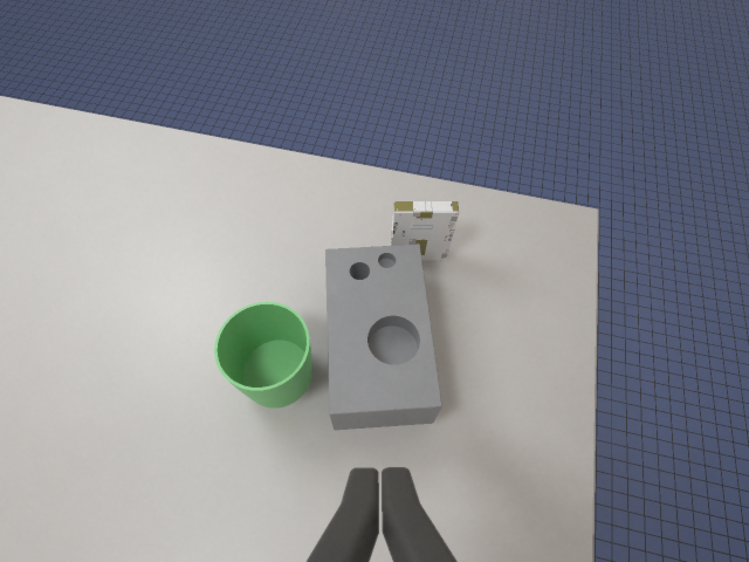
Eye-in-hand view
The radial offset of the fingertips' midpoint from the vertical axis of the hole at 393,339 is 11 centimetres.
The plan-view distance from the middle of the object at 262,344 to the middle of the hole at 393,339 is 9 centimetres.
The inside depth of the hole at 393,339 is 2 centimetres.
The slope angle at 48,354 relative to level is 0°.
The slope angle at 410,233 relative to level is 90°.
